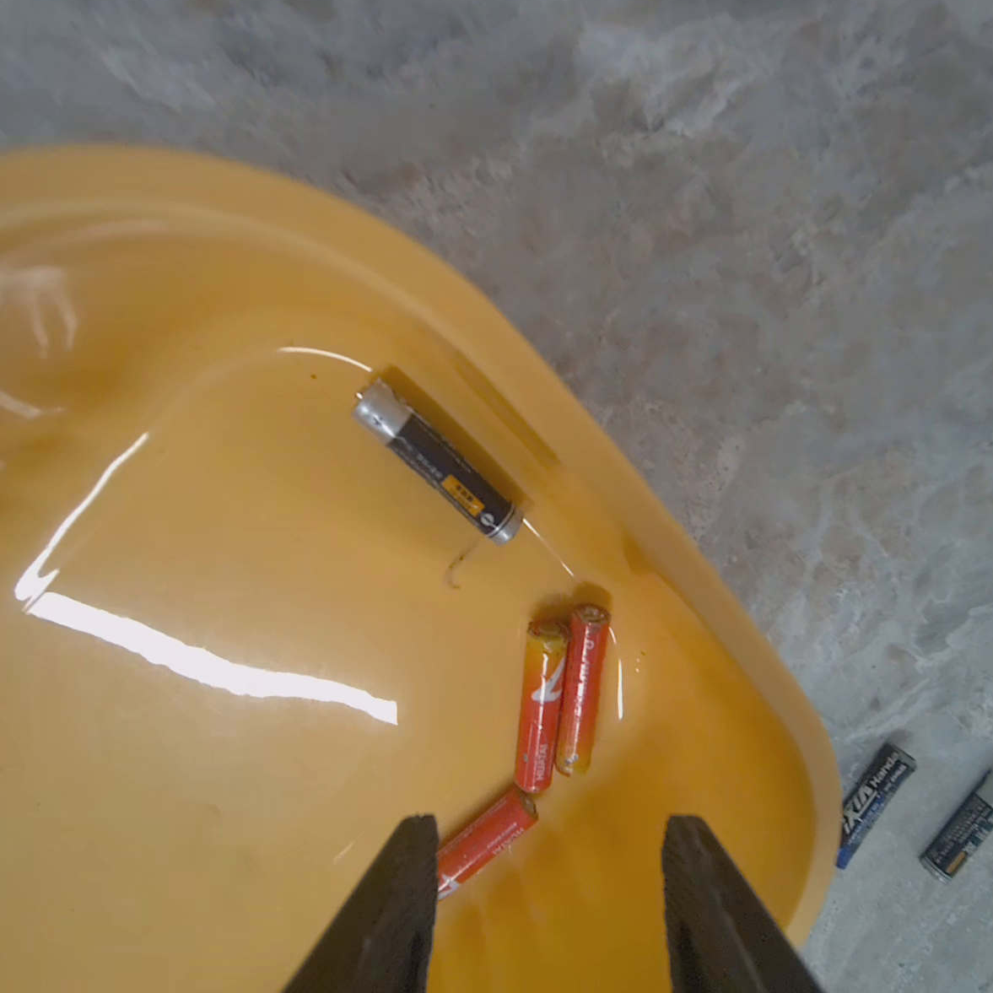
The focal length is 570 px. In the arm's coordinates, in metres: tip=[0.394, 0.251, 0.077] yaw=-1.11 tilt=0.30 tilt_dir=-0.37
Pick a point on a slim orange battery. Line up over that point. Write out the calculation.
Slim orange battery: pixel (587, 625)
Going straight down, the gripper lands at: (503, 660)
Error right in the image ≈ 0.021 m
Error up in the image ≈ 0.011 m
Image right, in the arm's axes = (cos(yaw), sin(yaw)) = (cos(-1.11), sin(-1.11)) = (0.445, -0.896)
Image up, in the arm's axes = (-sin(yaw), cos(yaw)) = (0.896, 0.445)
Move = error right · image right + error up · image up = 0.021 · (0.445, -0.896) + 0.011 · (0.896, 0.445) = (0.019, -0.014) m
New position = tip + move = (0.394, 0.251) + (0.019, -0.014) = (0.413, 0.237) m
Distance to move = √(0.019² + (-0.014)²) = 0.024 m
Lined up already (within 0.02 m)? 0.024 ≥ 0.02, so no
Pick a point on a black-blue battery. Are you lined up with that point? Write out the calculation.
Black-blue battery: pixel (891, 766)
Going straight down, the gripper lands at: (503, 660)
Error right in the image ≈ 0.130 m
Error up in the image ≈ -0.050 m
Image right, in the arm's axes = (cos(yaw), sin(yaw)) = (cos(-1.11), sin(-1.11)) = (0.445, -0.896)
Image up, in the arm's axes = (-sin(yaw), cos(yaw)) = (0.896, 0.445)
Move = error right · image right + error up · image up = 0.130 · (0.445, -0.896) + (-0.050) · (0.896, 0.445) = (0.013, -0.139) m
New position = tip + move = (0.394, 0.251) + (0.013, -0.139) = (0.407, 0.112) m
Distance to move = √(0.013² + (-0.139)²) = 0.140 m
Lined up (within 0.02 m)? 0.140 ≥ 0.02, so no
